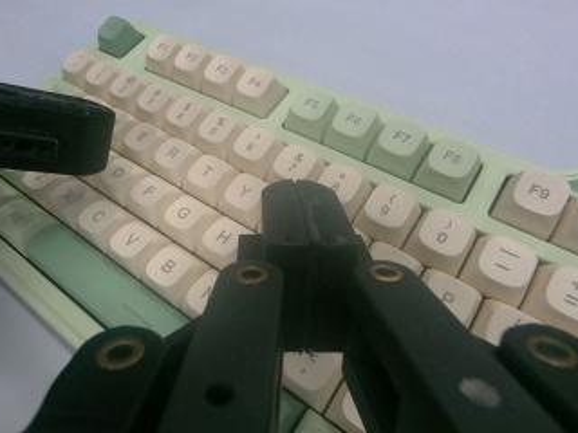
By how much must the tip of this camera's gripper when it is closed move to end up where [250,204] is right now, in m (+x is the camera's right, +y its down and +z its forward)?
(-0.016, -0.011, 0.029)

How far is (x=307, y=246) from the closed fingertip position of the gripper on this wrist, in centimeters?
3.5

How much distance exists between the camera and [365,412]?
70 mm

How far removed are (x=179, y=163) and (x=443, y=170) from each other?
9.8 cm

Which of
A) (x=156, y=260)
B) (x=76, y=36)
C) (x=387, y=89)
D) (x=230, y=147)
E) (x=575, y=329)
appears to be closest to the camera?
(x=575, y=329)

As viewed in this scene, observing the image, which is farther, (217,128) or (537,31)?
(537,31)

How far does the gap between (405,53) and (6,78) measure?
25.8 centimetres

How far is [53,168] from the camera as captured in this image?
127mm

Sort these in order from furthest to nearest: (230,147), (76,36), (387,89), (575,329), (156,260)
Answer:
(76,36)
(387,89)
(230,147)
(156,260)
(575,329)

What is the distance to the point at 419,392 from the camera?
0.167 ft

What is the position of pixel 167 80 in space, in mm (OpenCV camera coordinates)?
(-59, -66, 187)

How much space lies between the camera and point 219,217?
0.466 feet

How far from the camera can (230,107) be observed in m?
0.173

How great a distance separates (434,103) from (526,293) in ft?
0.396

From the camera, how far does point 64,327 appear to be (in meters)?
0.131

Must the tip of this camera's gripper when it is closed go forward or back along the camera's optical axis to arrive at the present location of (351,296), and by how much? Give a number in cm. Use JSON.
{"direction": "back", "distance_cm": 3.9}

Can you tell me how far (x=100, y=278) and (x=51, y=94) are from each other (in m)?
0.065

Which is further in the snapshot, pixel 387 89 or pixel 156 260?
pixel 387 89

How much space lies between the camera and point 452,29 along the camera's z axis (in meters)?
0.241

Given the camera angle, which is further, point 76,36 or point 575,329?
point 76,36

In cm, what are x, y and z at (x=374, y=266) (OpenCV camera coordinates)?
(1.6, 0.9, 7.6)

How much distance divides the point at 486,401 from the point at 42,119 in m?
0.134

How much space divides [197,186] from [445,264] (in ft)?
0.297

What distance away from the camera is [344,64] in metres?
0.232

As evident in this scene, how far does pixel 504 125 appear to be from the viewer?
0.197 meters

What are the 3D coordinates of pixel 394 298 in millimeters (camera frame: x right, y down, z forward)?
(17, 14, 67)

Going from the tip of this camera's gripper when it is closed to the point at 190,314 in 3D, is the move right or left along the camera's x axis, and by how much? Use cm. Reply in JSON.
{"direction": "left", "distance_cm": 3.4}
